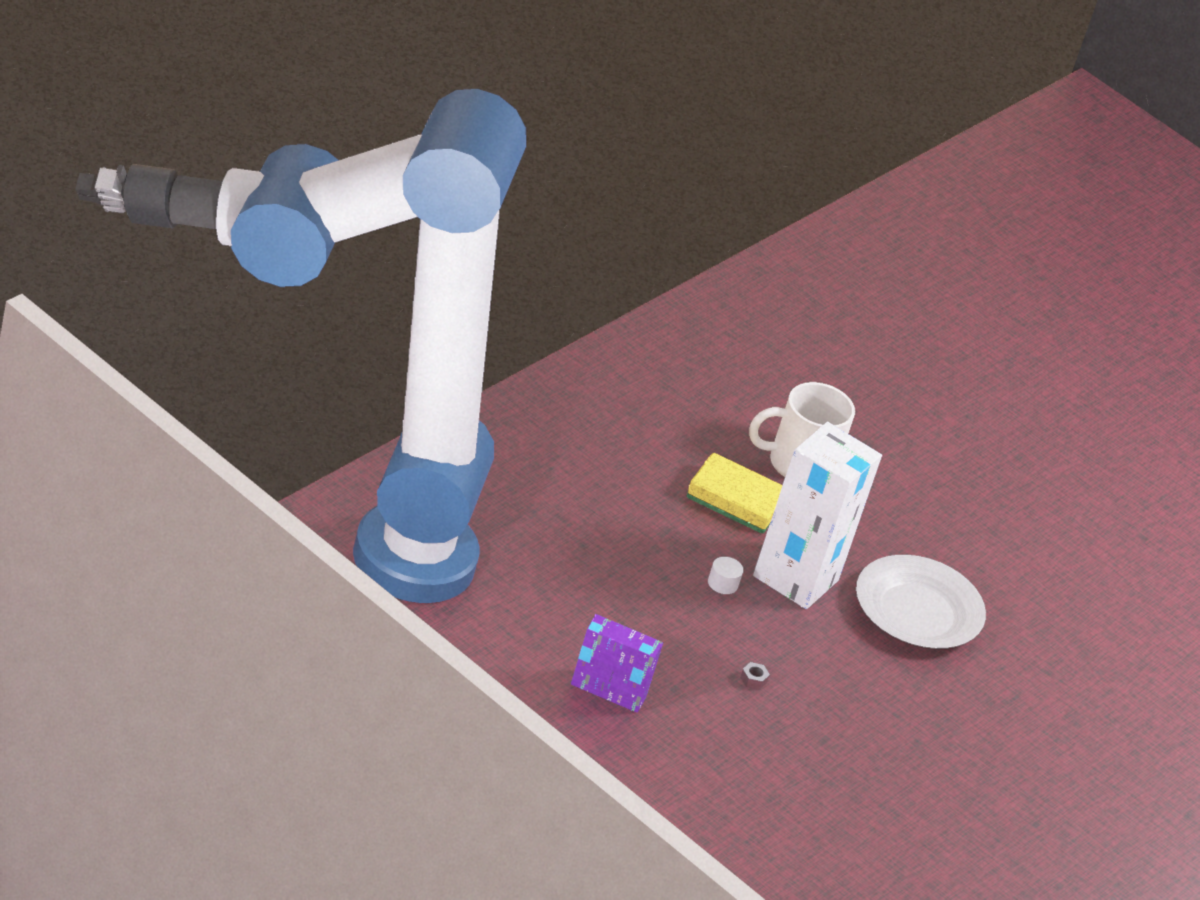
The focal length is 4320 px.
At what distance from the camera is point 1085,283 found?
5.341m

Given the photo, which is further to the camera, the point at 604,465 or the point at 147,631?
the point at 604,465

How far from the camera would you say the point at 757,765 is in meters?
4.569

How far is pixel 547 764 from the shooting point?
3817mm

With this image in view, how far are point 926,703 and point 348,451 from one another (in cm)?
163.7

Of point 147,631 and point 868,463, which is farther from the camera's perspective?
point 868,463

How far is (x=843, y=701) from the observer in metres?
4.673

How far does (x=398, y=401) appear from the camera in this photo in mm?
6254

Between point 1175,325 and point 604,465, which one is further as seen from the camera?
point 1175,325

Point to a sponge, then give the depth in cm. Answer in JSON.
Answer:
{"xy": [735, 492], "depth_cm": 485.5}

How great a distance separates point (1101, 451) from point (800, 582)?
523 mm

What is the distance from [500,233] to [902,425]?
5.445ft

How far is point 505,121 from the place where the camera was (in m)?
4.343

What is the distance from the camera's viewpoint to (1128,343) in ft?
17.283

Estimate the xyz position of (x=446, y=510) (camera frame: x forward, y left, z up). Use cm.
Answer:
(456.1, 16.2, -6.4)

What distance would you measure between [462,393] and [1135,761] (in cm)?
85.3

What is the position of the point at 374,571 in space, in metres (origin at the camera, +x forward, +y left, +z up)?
(4.631, 0.242, -0.130)

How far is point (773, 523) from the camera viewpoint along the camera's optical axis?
4741 millimetres

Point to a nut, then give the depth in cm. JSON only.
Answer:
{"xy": [752, 679], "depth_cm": 464.8}
